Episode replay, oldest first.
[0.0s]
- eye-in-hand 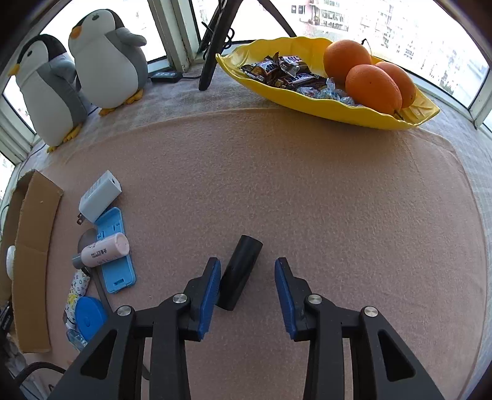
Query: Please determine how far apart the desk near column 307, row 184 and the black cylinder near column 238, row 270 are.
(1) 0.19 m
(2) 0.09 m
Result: (2)
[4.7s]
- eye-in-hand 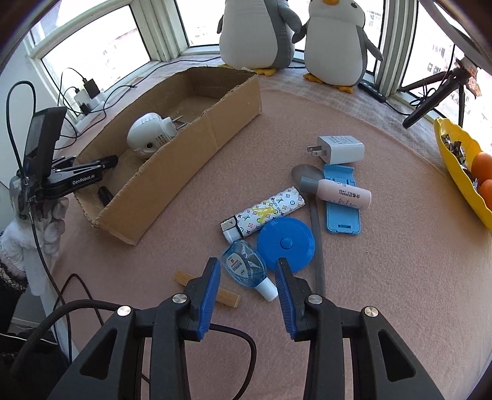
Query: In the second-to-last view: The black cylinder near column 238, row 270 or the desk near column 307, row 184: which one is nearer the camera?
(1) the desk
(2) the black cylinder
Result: (2)
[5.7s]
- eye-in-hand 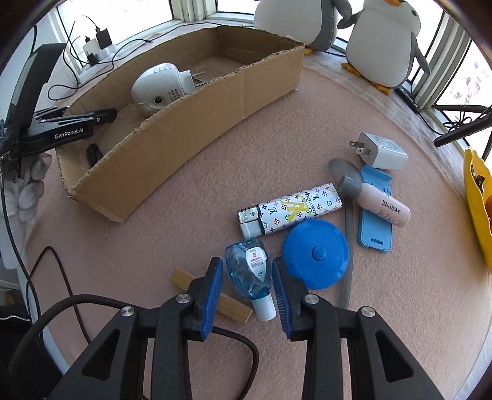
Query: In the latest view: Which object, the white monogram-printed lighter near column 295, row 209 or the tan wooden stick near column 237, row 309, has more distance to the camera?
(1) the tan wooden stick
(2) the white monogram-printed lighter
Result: (2)
